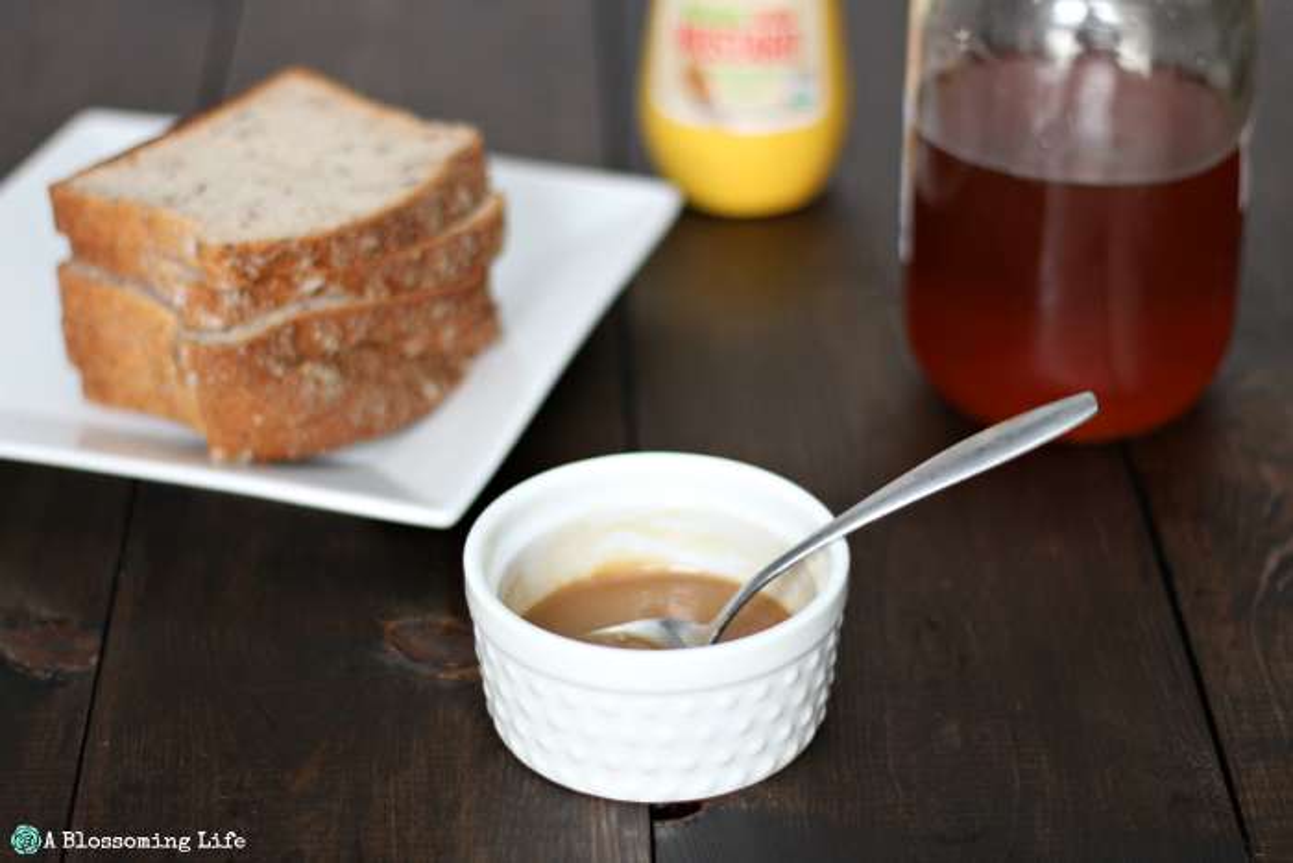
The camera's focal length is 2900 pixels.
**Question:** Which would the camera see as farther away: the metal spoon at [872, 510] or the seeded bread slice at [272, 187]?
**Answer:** the seeded bread slice

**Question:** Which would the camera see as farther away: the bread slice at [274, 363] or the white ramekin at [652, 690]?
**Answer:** the bread slice

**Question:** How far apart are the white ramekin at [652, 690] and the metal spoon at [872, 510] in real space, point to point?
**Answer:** 6.8 cm

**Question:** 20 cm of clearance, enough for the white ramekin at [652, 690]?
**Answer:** yes

